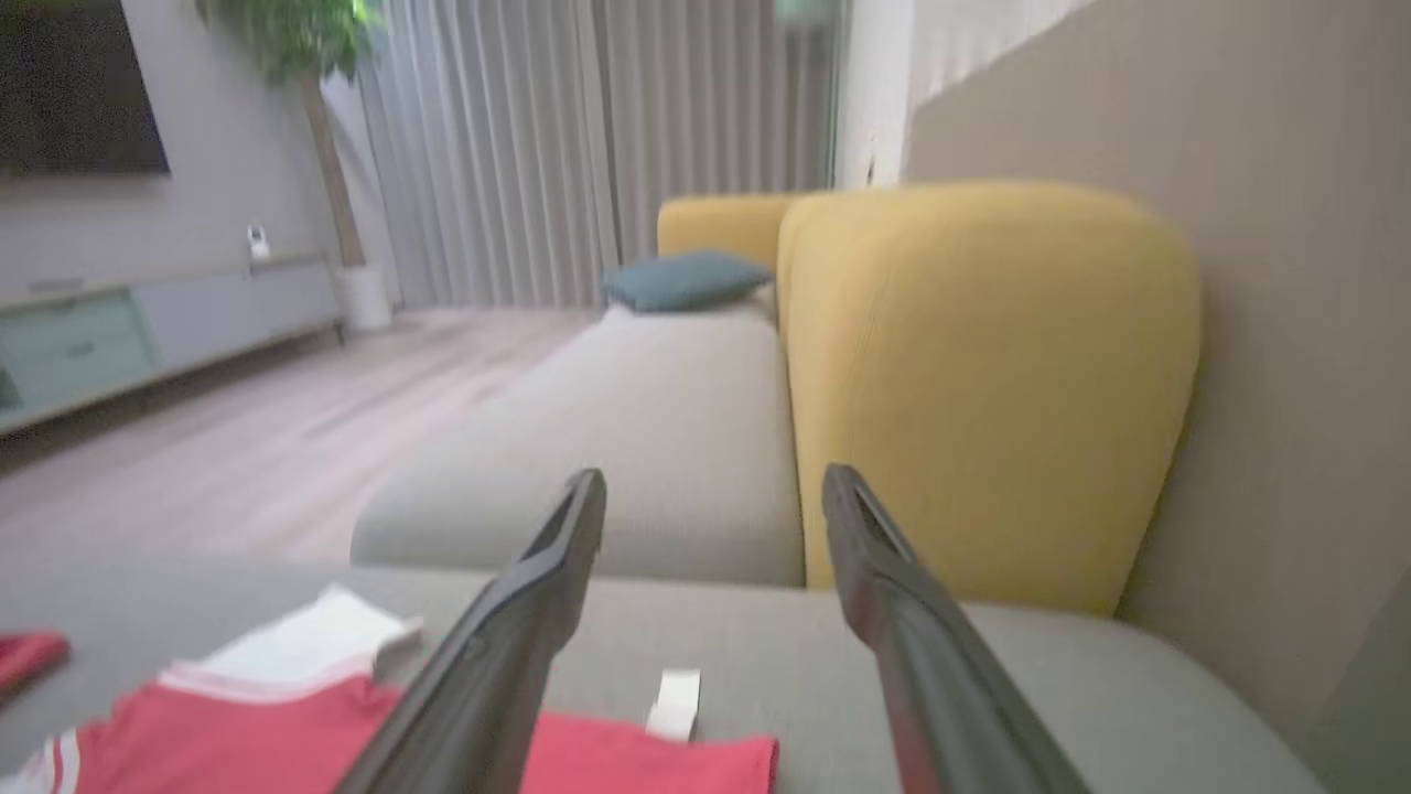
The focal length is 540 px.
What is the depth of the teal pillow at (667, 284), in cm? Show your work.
Actual size ≈ 50.2 cm
Edges: (609, 296), (761, 267)
Size in the image = sqrt((761 - 609)^2 + (296 - 267)^2) = 155 px
Distance from the camera = focal length * actual size / size in the image = 540 * 50.2 / 155 = 174.9 cm
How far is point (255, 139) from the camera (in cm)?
272.3
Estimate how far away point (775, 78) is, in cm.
320.9
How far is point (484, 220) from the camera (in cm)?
368.6
